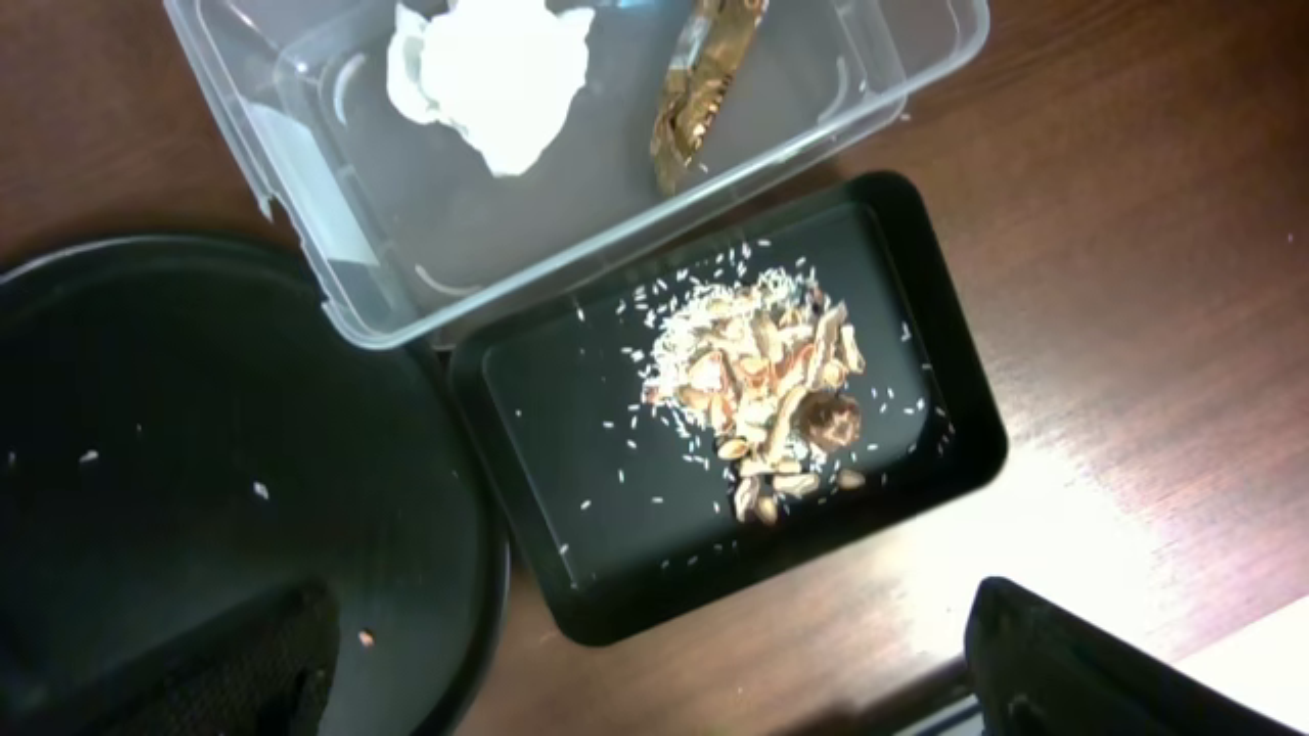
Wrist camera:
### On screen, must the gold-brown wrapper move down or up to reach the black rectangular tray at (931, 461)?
down

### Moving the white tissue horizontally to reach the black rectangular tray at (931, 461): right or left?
right

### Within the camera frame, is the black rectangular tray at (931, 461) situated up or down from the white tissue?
down

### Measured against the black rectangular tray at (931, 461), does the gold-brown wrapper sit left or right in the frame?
left

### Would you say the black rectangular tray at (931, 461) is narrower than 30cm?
yes

